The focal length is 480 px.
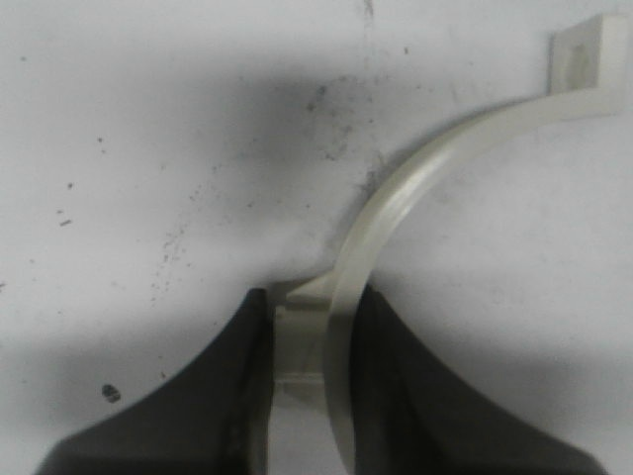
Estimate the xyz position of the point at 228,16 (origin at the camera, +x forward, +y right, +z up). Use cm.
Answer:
(11.8, -2.1, 4.8)

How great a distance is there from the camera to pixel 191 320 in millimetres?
125

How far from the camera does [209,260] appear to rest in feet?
0.406

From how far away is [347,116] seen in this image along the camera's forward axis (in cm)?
12.2

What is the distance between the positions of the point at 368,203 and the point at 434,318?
0.118ft

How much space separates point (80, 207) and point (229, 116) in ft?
0.141

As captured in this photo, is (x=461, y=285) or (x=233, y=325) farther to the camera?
(x=461, y=285)

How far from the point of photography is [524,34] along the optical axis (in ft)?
0.402

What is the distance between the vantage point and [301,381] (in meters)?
0.122

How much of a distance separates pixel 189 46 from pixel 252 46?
0.015 metres

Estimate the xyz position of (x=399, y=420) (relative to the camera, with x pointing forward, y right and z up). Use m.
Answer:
(0.081, 0.014, -0.034)

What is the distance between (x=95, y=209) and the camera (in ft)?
0.396

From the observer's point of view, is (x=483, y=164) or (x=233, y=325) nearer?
(x=233, y=325)

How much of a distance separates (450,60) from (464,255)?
50 mm

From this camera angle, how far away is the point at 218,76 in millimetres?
119

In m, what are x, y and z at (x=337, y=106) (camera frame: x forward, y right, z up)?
(0.122, 0.005, 0.027)

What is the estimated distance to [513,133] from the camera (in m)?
0.118

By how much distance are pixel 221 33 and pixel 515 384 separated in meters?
0.119

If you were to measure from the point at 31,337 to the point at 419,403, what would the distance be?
10.0cm

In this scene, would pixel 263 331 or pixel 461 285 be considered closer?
pixel 263 331

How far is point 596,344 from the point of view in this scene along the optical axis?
0.133m
